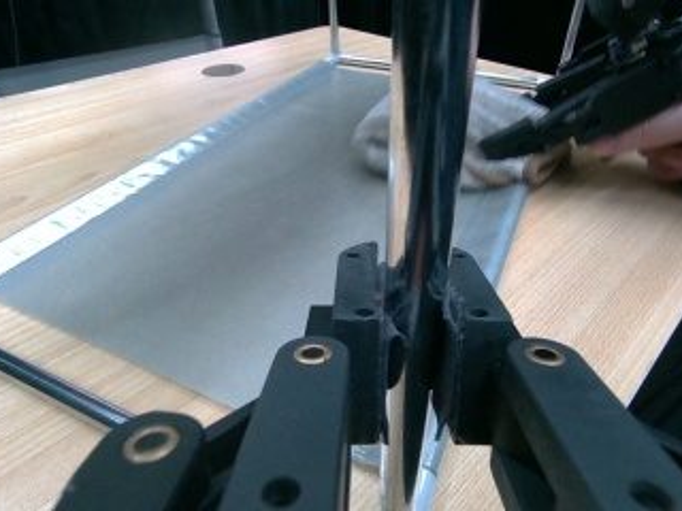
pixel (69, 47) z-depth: 168.0 cm
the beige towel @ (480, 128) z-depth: 33.2 cm
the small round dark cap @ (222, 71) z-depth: 55.3 cm
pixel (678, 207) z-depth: 30.4 cm
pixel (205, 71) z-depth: 55.4 cm
